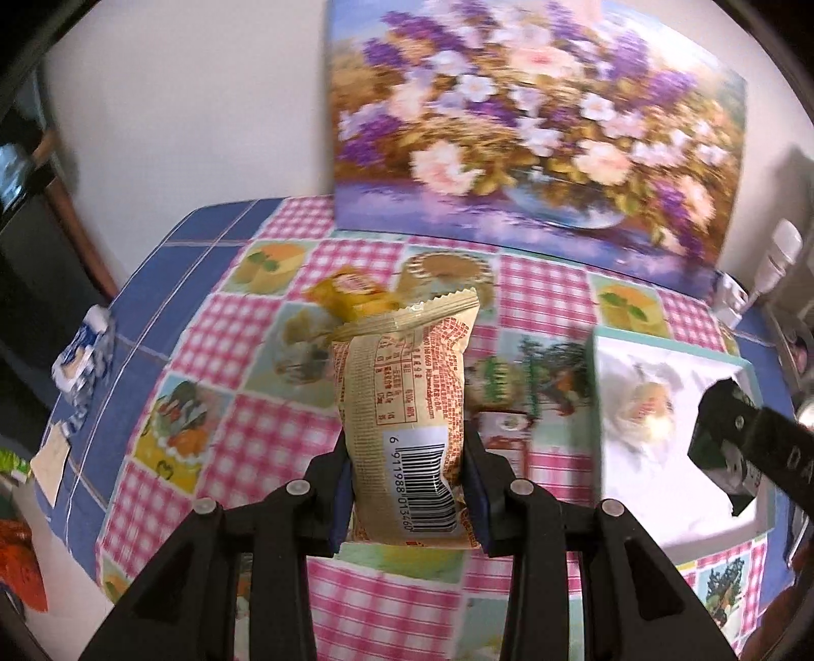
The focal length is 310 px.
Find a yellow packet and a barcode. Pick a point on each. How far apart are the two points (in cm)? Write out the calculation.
Yellow packet: at (350, 300), depth ≈ 28.8 cm
Barcode: at (427, 489), depth ≈ 9.0 cm
Difference across the image ≈ 10.6 cm
Depth difference = 28.8 - 9.0 = 19.8 cm
Straight-line distance = √(difference across the image² + depth difference²) = √(10.6² + 19.8²) = 22.5 cm
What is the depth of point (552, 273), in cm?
36.1
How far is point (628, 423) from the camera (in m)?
0.199
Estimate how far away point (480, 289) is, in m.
0.348
